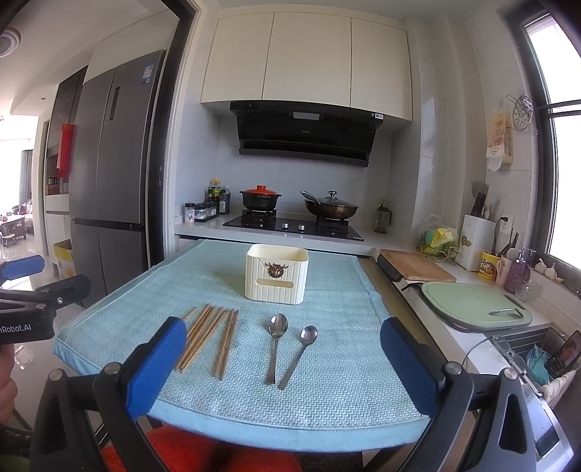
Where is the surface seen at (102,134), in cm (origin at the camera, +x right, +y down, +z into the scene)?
(-115.4, -65.6, 101.1)

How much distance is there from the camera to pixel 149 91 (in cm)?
93.9

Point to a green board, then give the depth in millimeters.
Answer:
[474, 301], 507 millimeters

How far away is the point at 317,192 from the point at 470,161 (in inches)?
40.84

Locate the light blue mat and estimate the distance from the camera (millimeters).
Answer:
[335, 366], 387 millimeters

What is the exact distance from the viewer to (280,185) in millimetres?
1639

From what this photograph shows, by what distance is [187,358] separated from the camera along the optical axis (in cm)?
35.2

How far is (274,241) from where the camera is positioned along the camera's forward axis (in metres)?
1.118

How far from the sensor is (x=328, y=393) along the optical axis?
1.048 ft

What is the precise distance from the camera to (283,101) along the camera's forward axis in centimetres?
117.1

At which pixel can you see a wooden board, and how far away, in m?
[416,270], 0.724 m

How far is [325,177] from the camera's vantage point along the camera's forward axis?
160.5 cm

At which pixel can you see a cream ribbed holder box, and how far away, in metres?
[276,273], 0.592 metres

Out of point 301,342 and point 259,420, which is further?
point 301,342

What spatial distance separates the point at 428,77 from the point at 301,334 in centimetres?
144.8

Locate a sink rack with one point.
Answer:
(535, 354)

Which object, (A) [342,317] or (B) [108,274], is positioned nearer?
(A) [342,317]

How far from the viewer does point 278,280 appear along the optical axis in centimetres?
59.7

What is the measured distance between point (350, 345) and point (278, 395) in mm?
207

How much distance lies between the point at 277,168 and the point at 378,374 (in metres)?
1.474

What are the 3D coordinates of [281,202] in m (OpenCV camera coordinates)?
(-0.062, -0.238, 1.664)

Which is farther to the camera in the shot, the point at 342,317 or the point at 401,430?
the point at 342,317
